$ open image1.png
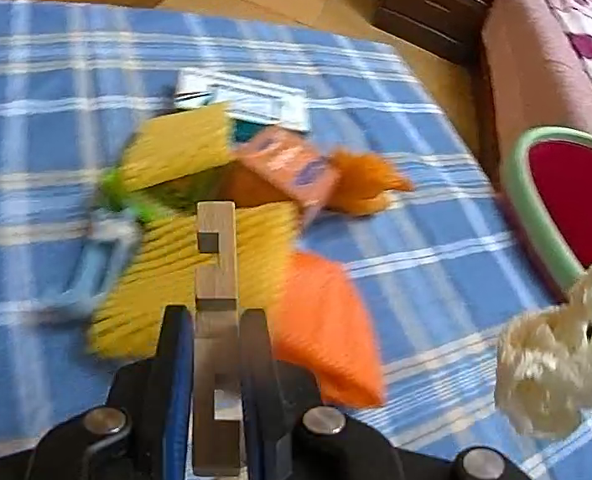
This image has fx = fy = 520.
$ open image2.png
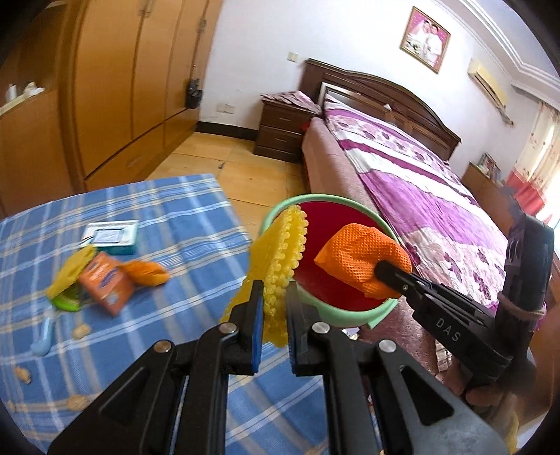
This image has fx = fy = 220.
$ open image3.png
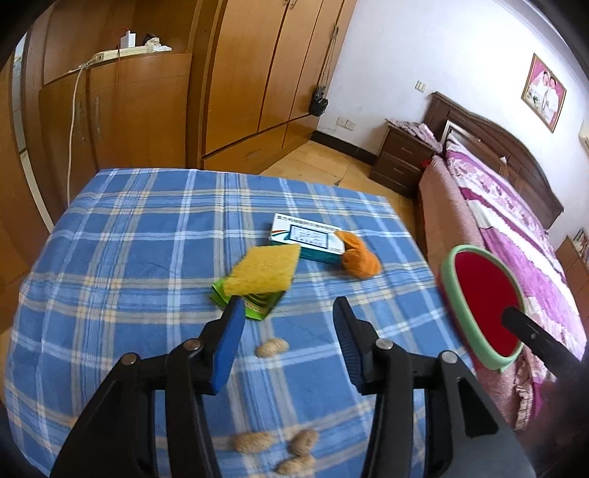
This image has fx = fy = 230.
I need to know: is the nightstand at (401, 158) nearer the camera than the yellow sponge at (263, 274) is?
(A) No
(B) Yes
A
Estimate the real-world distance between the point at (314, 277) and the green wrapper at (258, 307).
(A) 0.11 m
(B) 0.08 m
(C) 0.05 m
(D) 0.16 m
B
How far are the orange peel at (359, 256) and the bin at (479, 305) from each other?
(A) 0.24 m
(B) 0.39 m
B
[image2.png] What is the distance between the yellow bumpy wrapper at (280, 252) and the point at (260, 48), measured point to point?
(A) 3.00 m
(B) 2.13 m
B
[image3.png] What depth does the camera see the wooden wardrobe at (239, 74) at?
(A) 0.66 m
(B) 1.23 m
A
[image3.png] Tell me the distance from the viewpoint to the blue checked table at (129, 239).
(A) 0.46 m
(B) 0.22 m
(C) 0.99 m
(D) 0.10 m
B
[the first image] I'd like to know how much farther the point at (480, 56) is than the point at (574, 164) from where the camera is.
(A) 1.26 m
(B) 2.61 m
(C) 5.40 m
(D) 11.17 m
A
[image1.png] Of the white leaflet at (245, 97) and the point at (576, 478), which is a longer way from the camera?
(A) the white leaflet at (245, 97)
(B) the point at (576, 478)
A
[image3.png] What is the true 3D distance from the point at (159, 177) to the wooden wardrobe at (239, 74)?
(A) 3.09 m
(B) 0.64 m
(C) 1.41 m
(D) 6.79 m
B
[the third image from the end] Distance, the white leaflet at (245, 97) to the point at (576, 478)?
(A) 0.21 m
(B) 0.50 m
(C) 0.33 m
C
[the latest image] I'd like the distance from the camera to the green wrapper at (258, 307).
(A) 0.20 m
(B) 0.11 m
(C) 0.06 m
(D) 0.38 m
A
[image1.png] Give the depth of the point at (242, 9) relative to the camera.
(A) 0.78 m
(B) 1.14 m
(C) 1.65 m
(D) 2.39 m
C
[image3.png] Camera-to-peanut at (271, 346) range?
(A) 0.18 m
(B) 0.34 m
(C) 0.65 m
A
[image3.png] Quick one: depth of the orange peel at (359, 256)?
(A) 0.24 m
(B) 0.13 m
A
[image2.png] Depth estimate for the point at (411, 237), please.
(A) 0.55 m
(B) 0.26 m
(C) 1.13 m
A
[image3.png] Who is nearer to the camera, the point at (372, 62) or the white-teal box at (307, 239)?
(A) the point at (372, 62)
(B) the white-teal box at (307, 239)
B
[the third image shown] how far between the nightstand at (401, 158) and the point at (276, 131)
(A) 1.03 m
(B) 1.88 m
A
